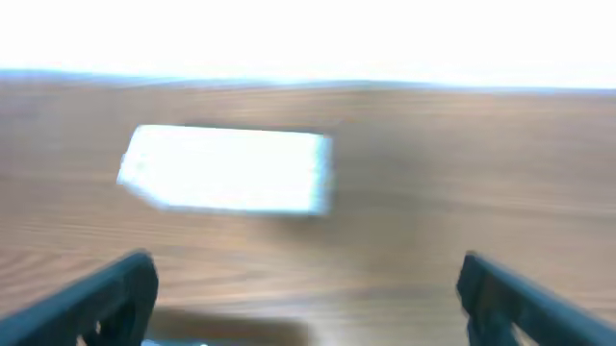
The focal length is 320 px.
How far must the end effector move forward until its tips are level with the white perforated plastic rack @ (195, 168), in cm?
16.6
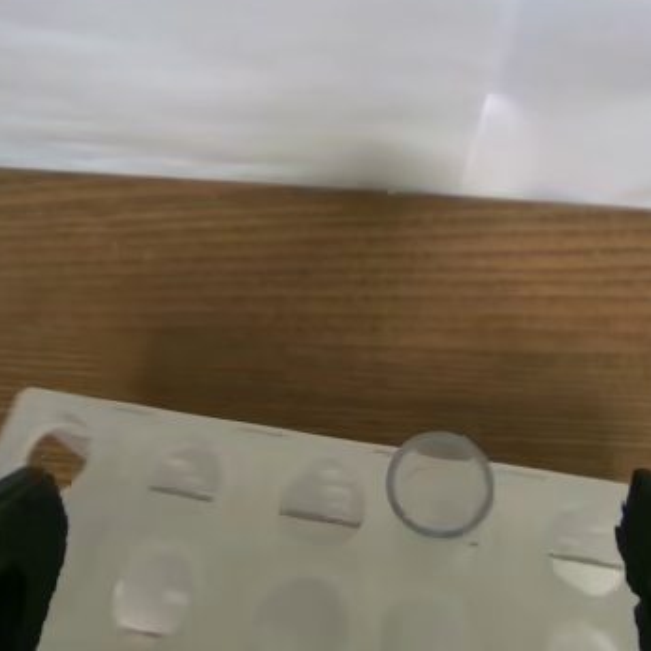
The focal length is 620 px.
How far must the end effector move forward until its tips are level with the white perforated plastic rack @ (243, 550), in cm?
1.6
